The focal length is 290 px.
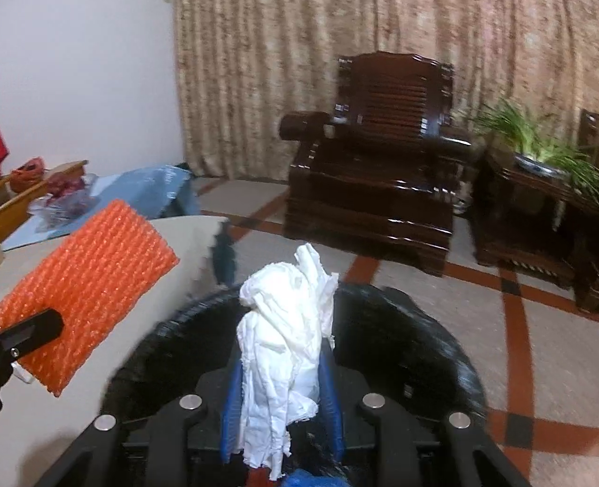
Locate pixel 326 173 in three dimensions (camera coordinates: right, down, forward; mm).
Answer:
(121, -309, 1255)

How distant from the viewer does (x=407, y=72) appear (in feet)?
4.619

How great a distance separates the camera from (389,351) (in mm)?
277

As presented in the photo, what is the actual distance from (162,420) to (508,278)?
150.8 centimetres

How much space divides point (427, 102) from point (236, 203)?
1407 millimetres

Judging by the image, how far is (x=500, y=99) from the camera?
1.218 metres

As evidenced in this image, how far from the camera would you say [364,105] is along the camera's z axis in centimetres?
157.8

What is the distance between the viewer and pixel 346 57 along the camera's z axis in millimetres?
1521

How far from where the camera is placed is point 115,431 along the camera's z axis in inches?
2.09

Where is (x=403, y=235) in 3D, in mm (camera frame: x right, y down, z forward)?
(440, -38, 1176)

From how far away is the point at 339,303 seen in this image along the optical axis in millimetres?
310

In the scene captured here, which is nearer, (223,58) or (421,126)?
(421,126)

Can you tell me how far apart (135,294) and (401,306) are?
0.244m

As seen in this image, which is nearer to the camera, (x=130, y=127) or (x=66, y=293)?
(x=66, y=293)

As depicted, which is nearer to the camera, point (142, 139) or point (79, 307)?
point (79, 307)

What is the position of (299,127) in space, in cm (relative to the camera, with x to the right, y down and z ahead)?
(0.4, -51.2, 120.7)

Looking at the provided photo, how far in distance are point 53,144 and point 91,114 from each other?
0.375 meters

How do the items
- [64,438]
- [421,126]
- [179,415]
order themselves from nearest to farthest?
1. [179,415]
2. [64,438]
3. [421,126]

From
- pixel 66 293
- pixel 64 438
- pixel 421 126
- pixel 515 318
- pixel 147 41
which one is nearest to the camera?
pixel 66 293

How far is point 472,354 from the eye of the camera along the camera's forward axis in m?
0.792

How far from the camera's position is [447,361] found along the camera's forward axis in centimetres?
22.6

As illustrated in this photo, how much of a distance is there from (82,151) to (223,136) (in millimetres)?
1178

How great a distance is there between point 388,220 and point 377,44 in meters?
1.208
